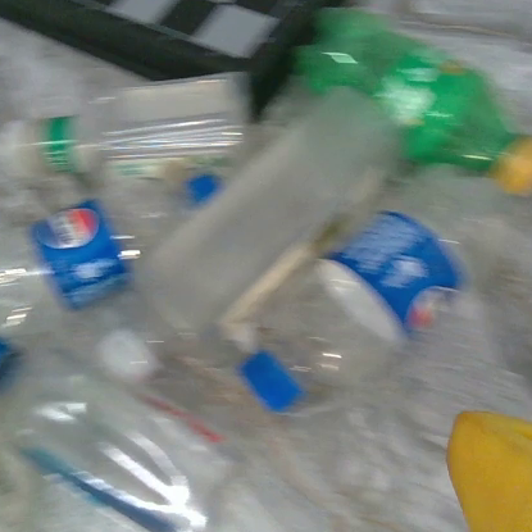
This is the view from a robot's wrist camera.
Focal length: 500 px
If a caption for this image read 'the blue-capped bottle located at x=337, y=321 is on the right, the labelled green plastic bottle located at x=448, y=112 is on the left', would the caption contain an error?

yes

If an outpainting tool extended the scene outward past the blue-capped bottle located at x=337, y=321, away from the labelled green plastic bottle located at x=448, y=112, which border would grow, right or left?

left

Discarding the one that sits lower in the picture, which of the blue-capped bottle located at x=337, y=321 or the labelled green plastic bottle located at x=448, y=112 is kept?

the labelled green plastic bottle

